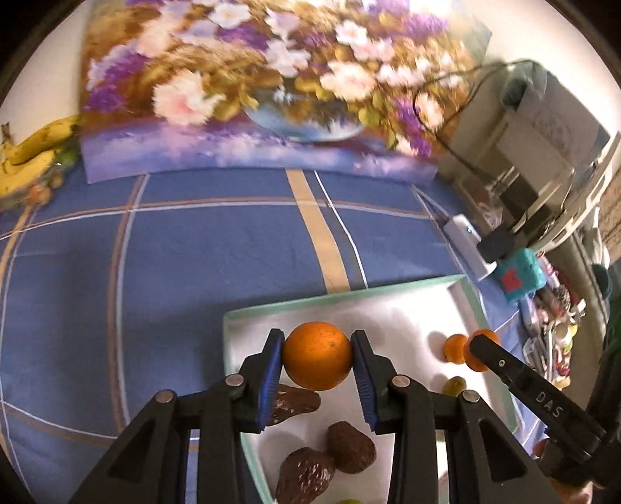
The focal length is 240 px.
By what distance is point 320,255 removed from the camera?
24.3 centimetres

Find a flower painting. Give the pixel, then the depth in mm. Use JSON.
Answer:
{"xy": [252, 85], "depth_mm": 210}

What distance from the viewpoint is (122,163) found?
208mm

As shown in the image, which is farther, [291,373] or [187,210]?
[187,210]

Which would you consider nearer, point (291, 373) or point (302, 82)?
point (291, 373)

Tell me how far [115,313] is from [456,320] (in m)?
0.377

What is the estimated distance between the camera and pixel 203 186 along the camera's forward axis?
25.1cm

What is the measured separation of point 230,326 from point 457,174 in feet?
2.155

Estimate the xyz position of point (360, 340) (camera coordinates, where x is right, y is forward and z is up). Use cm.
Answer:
(2.1, 10.4, -3.1)

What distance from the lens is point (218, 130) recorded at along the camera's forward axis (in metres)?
0.238

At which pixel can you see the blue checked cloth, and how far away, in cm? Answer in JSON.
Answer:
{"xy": [194, 252], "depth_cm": 20.5}

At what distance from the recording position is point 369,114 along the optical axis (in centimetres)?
28.1

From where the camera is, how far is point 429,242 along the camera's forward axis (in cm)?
33.3

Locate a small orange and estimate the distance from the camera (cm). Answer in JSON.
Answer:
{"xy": [455, 348], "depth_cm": 21.4}

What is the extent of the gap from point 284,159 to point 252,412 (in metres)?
0.312

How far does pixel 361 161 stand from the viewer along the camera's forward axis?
1.120 ft

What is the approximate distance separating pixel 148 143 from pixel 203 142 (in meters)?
0.074

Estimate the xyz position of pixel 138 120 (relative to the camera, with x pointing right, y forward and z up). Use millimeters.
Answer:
(-209, 181, 181)

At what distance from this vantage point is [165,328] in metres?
0.164
